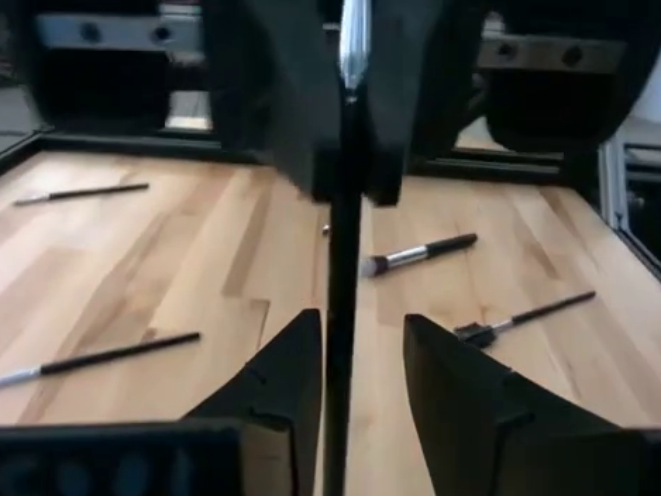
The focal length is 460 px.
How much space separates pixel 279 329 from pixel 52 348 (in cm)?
16.2

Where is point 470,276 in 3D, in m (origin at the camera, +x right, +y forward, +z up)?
(0.129, 0.424, -0.027)

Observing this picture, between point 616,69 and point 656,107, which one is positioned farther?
point 656,107

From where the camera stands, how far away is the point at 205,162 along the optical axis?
2.005 feet

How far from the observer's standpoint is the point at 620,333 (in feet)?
1.212

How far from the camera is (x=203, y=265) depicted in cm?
41.5

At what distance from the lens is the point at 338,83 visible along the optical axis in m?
0.087

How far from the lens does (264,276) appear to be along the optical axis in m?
0.406

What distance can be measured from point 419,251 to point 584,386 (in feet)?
0.587

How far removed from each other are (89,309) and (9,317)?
0.057 meters

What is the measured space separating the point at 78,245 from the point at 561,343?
43.5 cm

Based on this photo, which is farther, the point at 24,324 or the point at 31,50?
the point at 24,324

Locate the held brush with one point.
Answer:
[344, 276]

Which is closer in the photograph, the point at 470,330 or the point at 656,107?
the point at 470,330

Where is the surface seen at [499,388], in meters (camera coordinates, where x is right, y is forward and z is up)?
(0.026, 0.069, -0.021)

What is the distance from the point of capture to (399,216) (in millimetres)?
516

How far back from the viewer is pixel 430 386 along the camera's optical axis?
0.084 m

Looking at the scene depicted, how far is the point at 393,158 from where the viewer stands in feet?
0.241
